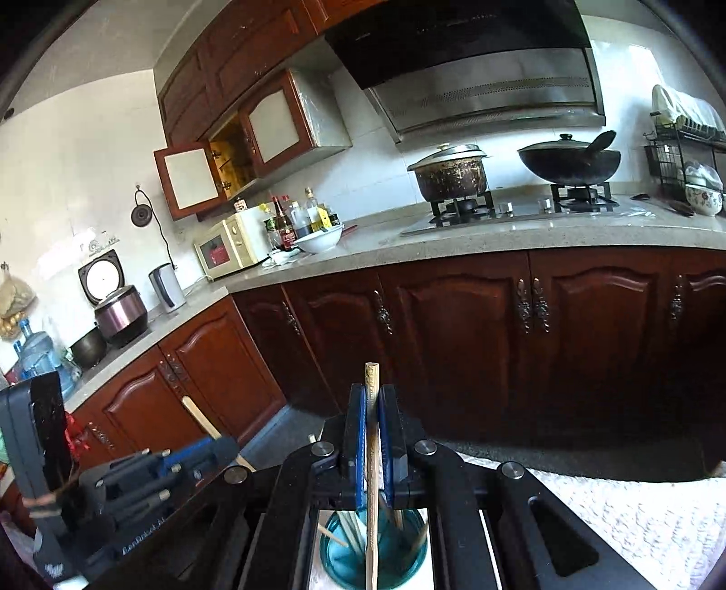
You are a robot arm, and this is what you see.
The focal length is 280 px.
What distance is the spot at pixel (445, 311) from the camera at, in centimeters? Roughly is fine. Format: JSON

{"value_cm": 71}

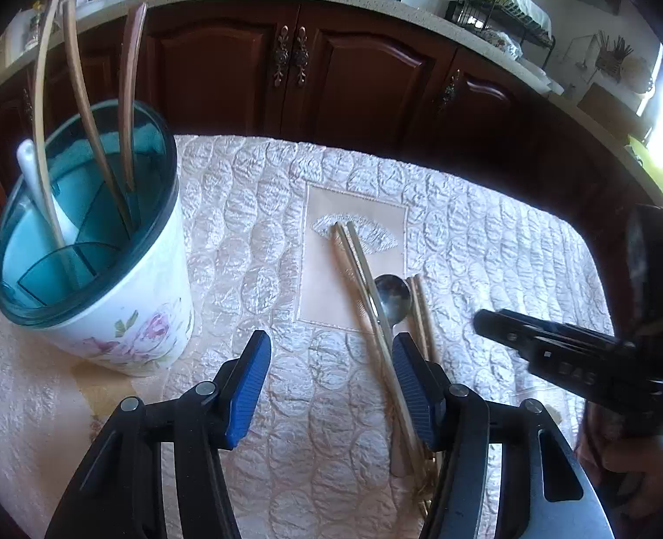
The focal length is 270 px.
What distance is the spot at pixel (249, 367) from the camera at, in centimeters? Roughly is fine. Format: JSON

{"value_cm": 9}

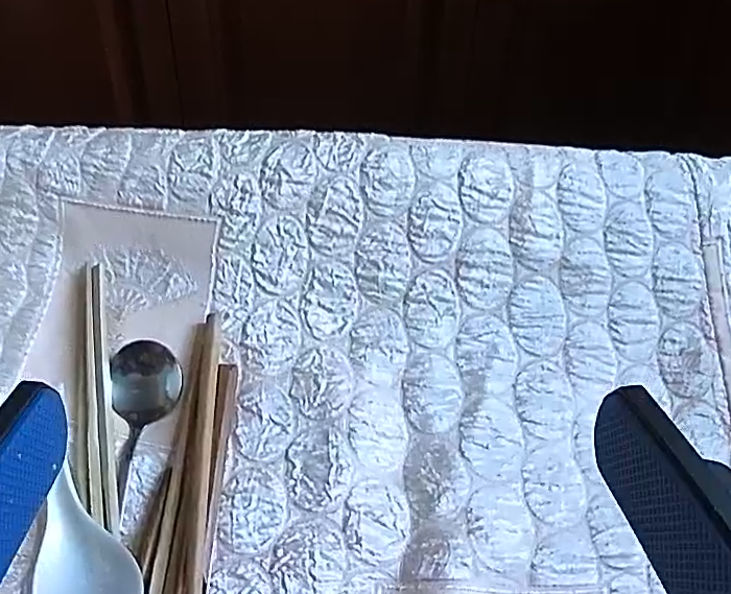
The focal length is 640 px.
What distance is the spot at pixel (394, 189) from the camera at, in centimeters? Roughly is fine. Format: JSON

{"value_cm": 35}

